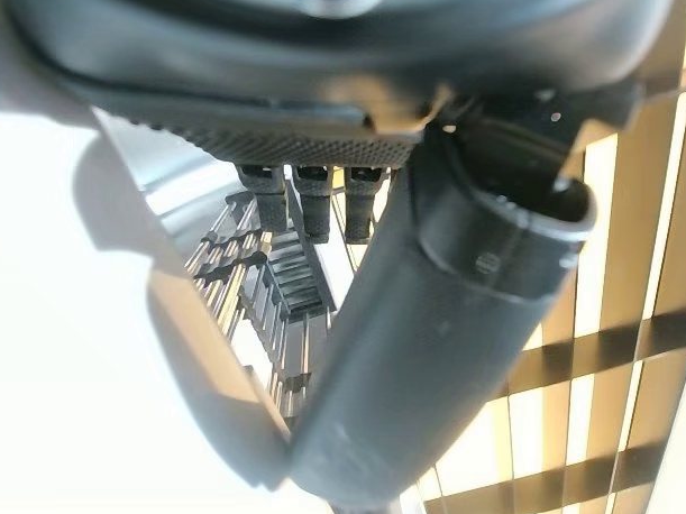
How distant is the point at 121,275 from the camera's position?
74mm

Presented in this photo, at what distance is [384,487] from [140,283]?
0.076 m

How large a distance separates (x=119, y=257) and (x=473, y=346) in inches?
2.87

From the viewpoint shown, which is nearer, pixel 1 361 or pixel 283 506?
pixel 1 361

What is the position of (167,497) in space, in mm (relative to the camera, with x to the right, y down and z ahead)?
(-40, 55, 78)

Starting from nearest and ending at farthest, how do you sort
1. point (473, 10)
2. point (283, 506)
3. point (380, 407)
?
point (473, 10)
point (380, 407)
point (283, 506)

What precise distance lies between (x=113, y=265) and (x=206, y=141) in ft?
0.104

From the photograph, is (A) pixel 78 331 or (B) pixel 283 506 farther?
(B) pixel 283 506

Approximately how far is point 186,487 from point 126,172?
0.074 metres

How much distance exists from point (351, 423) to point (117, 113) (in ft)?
0.247

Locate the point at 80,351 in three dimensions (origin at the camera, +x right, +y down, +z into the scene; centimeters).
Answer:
(-4.9, 1.8, 6.5)

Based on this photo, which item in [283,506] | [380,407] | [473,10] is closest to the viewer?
[473,10]

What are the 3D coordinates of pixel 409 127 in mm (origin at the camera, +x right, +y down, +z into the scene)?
(12, -24, 63)

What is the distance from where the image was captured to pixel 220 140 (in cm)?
7.2

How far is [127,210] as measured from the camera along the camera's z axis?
7.7 cm

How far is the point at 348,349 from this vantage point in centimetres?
6.8

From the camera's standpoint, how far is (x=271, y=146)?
7.5 centimetres

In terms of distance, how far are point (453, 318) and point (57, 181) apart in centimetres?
7.4

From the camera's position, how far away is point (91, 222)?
6.9cm

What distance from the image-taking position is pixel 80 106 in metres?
0.066

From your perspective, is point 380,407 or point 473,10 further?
point 380,407

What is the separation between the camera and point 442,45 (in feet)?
0.163

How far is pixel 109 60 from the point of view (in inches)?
2.18
